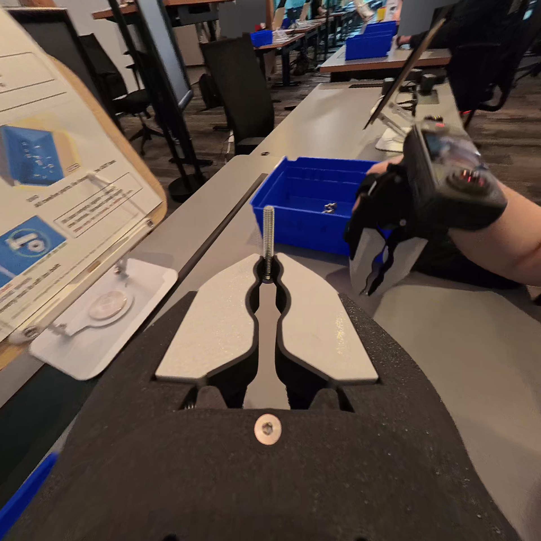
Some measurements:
**Question:** What's the depth to the silver threaded bolt seen at (268, 231)?
A. 0.06 m B. 0.12 m
**Answer:** B

**Question:** Tell me the distance from the viewpoint to the blue bin seen at (295, 228).
A. 0.44 m B. 0.20 m
**Answer:** A

**Question:** Determine whether the white stand seen at (99, 319) is positioned farther from the camera than the instruction board seen at (73, 204).
A. Yes B. No
**Answer:** A

**Question:** For this image, determine the depth of point (230, 72).
A. 0.16 m B. 0.31 m C. 0.61 m D. 1.19 m
**Answer:** D

**Question:** Please verify whether the lens is less than 1 m from point (120, 19).
A. No B. Yes
**Answer:** A

**Question:** Does point (138, 204) appear deeper in the image than point (4, 221)?
A. Yes B. No
**Answer:** A

**Question:** If I'm looking through this camera, how far away is point (80, 14)?
A. 1.33 m B. 3.40 m C. 2.12 m D. 5.44 m
**Answer:** B

**Question:** Tell me the distance from the viewpoint to point (211, 100).
A. 2.55 m B. 3.90 m C. 5.95 m D. 1.67 m
**Answer:** B

